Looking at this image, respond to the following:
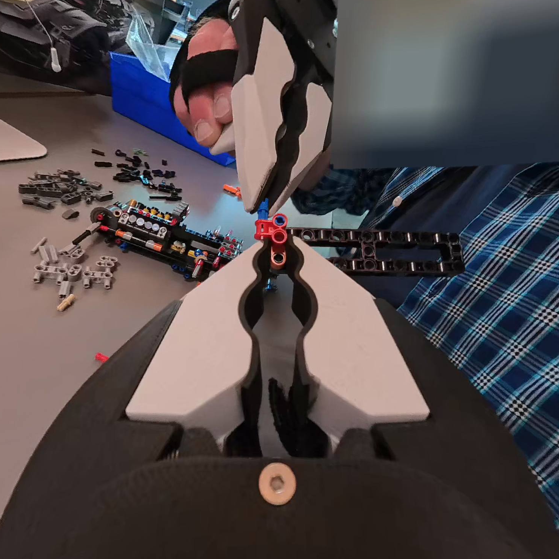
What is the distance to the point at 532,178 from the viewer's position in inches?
8.28

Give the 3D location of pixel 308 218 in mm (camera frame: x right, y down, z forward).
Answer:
(59, -121, 597)

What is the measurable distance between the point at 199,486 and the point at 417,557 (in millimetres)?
33

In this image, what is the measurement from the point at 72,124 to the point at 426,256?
0.58 m

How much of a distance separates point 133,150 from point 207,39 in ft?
1.33

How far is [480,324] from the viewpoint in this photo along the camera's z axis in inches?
7.69

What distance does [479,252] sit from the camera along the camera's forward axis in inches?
8.48

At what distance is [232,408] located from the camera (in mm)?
70

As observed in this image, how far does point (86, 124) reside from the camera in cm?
52.6

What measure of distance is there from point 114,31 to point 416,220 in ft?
2.40

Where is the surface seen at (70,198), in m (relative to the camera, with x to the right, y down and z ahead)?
(-0.236, -0.092, 0.342)

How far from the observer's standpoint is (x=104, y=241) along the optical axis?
0.32 metres

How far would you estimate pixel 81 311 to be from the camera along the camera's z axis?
25.2 centimetres

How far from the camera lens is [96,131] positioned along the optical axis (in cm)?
52.3

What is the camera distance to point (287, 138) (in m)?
0.17

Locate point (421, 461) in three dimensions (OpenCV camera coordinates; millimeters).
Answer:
(26, 33, 56)

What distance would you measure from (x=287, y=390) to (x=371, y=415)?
0.22 metres
